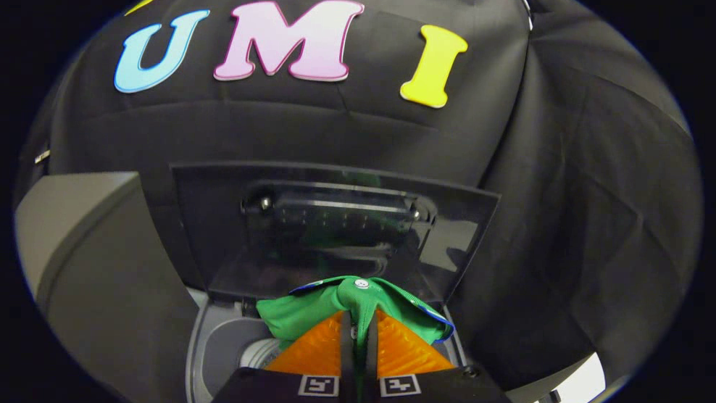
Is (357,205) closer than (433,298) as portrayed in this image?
Yes

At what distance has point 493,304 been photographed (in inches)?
27.60

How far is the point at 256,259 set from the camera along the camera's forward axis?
0.930ft

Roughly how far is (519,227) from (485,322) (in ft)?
1.462

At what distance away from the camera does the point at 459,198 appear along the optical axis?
10.51 inches

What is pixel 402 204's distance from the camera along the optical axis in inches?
10.28

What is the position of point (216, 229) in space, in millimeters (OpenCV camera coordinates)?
(-175, 36, 255)

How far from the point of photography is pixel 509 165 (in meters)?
0.719

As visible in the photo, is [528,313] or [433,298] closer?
[433,298]

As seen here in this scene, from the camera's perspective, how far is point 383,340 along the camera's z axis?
0.099 m

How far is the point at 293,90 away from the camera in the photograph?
0.557 m

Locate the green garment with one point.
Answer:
(343, 303)

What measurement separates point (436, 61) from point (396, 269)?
0.676 m

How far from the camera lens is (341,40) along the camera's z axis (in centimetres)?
49.6

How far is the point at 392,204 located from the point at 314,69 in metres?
0.515

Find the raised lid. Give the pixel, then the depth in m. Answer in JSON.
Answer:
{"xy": [328, 230], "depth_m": 0.269}

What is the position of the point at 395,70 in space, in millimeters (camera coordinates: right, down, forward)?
(102, -430, 575)

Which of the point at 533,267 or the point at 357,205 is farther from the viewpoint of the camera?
the point at 533,267

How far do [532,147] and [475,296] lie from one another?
2.245 ft

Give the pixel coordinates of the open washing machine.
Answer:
(212, 353)
